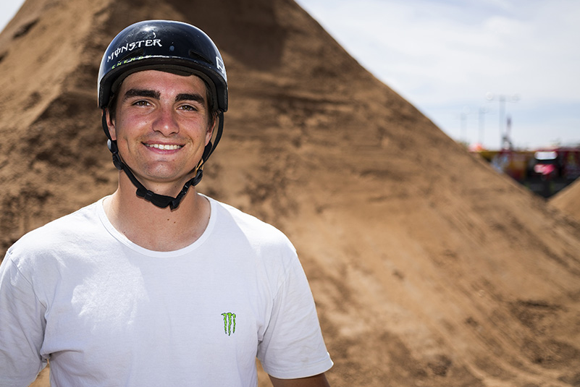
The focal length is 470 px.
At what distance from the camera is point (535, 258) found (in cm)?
998

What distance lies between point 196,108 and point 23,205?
223 inches

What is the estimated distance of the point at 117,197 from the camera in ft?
7.08

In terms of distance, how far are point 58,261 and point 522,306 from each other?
8.70 metres

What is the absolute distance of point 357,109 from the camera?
11206 mm

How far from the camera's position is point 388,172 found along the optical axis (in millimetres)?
10314

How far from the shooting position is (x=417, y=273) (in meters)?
8.55

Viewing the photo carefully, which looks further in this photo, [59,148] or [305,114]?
[305,114]

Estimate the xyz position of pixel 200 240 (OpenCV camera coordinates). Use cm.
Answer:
(-39, 21, 204)

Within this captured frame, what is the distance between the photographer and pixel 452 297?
27.3 feet

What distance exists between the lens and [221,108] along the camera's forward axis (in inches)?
104

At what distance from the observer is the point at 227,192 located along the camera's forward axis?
834cm

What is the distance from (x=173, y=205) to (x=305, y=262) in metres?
5.86

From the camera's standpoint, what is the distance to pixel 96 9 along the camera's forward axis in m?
9.61

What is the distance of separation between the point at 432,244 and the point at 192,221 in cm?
790

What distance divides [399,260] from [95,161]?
18.5 feet

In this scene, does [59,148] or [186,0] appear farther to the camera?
[186,0]

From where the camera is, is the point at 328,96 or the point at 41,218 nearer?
the point at 41,218

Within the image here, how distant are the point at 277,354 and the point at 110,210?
100cm

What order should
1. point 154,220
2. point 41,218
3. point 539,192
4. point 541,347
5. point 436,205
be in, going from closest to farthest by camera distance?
point 154,220 < point 41,218 < point 541,347 < point 436,205 < point 539,192

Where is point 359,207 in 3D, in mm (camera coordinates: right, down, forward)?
(1377, 273, 9392)

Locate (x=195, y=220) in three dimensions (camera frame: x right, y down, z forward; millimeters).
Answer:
(-434, 127, 2142)

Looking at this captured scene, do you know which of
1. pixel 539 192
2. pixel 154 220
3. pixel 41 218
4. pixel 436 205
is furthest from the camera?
pixel 539 192
